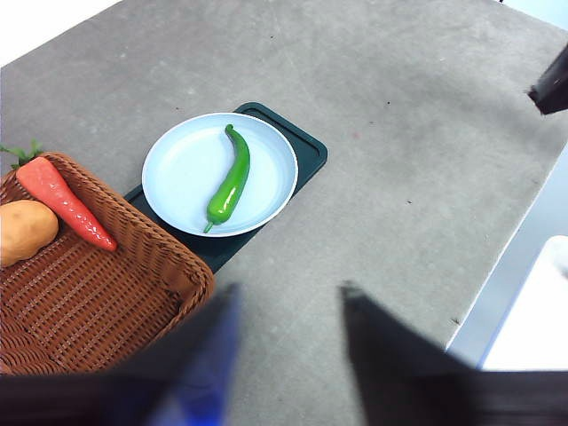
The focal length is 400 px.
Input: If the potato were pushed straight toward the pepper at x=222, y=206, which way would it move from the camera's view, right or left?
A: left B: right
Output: B
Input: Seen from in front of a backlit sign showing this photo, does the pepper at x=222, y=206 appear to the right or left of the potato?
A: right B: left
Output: A
